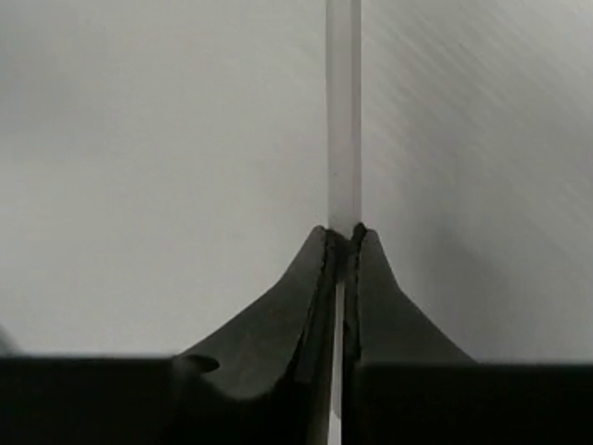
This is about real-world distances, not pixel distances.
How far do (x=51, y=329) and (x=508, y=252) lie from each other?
0.702 ft

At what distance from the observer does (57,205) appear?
11.74 inches

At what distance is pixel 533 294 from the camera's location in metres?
0.216

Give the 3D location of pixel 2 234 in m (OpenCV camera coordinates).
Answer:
(-0.133, 0.005, 0.318)

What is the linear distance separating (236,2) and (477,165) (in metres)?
0.104

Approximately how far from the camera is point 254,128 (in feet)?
0.804

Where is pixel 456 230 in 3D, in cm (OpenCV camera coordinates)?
(5.5, 0.3, 22.2)

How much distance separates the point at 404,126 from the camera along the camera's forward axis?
0.220 metres

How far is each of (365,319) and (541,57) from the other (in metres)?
0.138

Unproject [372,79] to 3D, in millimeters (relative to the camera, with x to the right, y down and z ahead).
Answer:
(26, -49, 220)

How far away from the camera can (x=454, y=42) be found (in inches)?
8.05

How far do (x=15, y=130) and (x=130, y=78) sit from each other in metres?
0.067

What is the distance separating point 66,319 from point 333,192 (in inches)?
5.93

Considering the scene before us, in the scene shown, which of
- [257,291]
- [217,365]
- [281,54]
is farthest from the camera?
[257,291]

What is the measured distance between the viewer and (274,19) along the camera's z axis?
0.753 feet

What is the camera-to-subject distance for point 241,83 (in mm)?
242

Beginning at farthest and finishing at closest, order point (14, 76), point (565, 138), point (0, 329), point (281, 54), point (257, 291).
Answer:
point (0, 329) → point (14, 76) → point (257, 291) → point (281, 54) → point (565, 138)

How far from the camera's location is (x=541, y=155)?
0.664ft

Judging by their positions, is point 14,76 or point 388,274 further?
point 14,76

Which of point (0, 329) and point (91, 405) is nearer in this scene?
point (91, 405)

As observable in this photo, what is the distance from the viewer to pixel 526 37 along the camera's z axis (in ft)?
0.637

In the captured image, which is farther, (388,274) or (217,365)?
(388,274)

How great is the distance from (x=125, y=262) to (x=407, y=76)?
14.8cm
